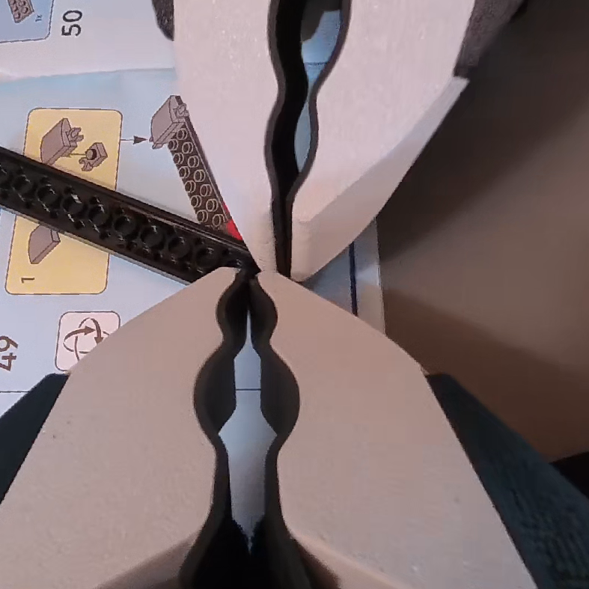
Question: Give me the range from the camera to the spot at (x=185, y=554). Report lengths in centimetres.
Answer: It's roughly 7 centimetres from the lens.

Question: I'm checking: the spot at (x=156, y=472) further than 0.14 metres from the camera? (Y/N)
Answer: N

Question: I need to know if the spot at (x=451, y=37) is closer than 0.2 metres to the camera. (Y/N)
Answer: Y

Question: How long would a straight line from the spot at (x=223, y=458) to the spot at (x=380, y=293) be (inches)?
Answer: Best guess: 3 inches.

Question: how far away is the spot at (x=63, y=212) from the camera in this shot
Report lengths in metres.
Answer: Around 0.16 metres.

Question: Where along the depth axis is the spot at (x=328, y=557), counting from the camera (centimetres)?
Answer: Close to 7 centimetres.

